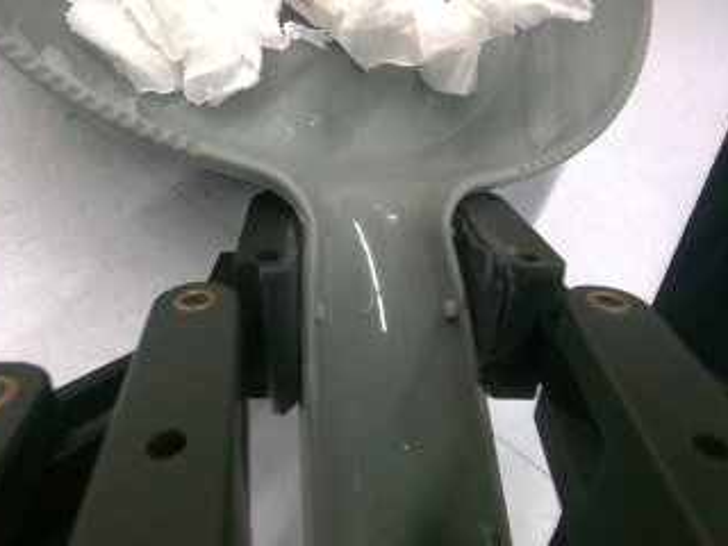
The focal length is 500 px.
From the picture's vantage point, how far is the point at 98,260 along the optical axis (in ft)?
0.347

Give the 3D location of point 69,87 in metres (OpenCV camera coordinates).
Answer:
(-0.052, -0.033, 0.084)

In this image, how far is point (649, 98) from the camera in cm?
17.5

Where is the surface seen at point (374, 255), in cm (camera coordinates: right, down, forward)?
(0.2, -0.3, 9.5)

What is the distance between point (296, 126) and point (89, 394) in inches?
2.98

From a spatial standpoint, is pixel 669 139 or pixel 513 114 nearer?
pixel 513 114

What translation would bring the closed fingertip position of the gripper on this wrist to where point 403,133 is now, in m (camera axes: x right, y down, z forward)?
(0.010, -0.031, 0.018)

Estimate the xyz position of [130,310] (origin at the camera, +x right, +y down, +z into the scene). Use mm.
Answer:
(-51, 8, 106)

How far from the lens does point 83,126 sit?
11.1 centimetres

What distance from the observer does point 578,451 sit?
7.4 cm

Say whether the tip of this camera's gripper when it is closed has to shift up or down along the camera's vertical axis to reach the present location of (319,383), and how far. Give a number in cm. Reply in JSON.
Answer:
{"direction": "down", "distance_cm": 2.4}

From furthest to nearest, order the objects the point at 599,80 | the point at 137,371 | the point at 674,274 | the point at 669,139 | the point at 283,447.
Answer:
1. the point at 674,274
2. the point at 669,139
3. the point at 599,80
4. the point at 283,447
5. the point at 137,371

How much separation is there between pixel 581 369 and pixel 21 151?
0.120 metres

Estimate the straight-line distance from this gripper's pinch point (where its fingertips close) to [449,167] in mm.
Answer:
32

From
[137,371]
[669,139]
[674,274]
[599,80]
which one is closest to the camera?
[137,371]

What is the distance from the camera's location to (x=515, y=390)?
0.293 feet

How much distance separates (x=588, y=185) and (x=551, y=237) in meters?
0.024

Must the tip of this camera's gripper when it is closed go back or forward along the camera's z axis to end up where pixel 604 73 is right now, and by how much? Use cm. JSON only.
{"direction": "forward", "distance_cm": 2.5}

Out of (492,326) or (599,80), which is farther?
(599,80)

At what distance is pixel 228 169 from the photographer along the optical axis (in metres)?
0.094

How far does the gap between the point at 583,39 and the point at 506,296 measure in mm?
96

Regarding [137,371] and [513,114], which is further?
[513,114]

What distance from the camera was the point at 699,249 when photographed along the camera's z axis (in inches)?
11.71

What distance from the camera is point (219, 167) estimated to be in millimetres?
94

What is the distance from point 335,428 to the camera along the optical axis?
8.3cm

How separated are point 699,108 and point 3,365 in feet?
0.714
